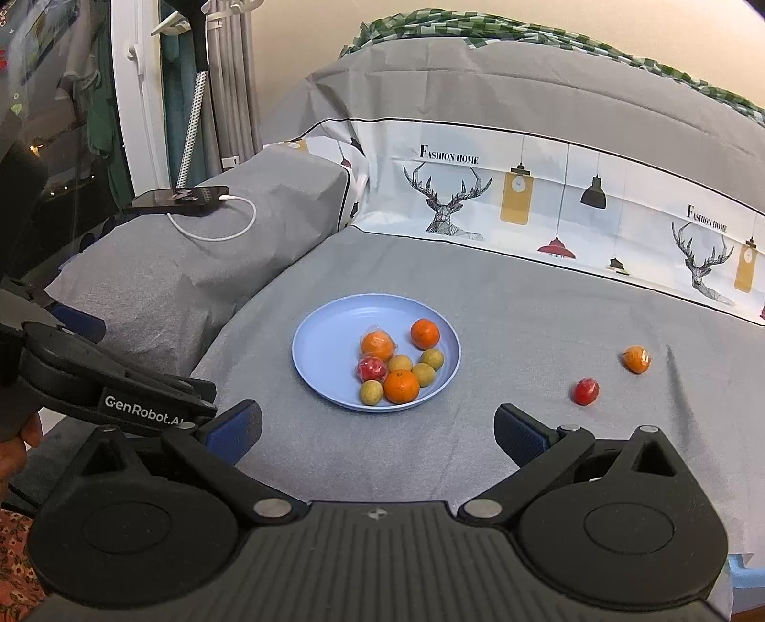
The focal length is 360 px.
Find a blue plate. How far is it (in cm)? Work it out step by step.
Pixel: (325, 335)
Endpoints: (291, 353), (461, 353)
Size in the image = 461 - 291 = 170 px
Real size ≈ 19.8 cm
Depth = focal length · real size / size in the image = 360 · 19.8 / 170 = 41.9 cm
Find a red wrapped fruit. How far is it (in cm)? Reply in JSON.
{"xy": [584, 391], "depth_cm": 35.9}
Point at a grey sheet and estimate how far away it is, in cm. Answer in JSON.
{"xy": [502, 335], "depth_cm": 46.7}
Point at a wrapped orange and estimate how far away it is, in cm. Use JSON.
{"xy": [636, 359], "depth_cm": 38.9}
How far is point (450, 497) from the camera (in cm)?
29.0
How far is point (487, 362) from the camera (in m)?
0.43
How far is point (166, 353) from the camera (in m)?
0.34
